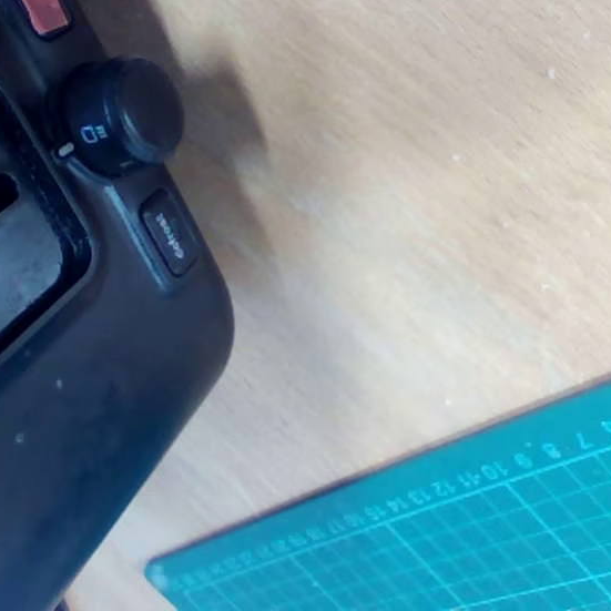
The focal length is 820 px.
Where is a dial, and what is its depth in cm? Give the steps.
Location: (123, 115)
Opposite edges: (66, 130), (179, 97)
Apparent span = √((179 − 66)² + (130 − 97)²) = 118 px
Actual span ≈ 3.7 cm
Distance = focal length × actual span ÷ apparent span = 820 × 3.7 ÷ 118 = 25.7 cm
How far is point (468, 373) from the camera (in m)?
0.34
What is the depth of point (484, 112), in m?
0.28
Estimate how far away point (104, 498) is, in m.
0.26
